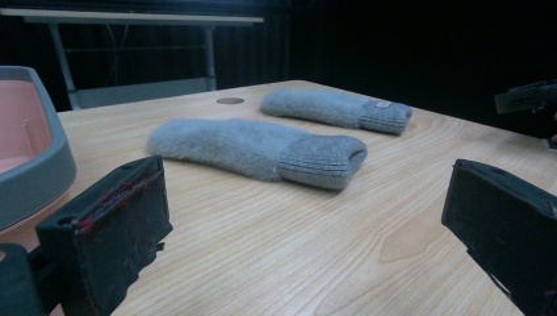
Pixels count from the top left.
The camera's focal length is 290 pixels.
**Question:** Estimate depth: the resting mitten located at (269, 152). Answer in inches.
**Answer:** 10.5 in

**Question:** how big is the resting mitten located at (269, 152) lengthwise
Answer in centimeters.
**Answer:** 21.4 cm

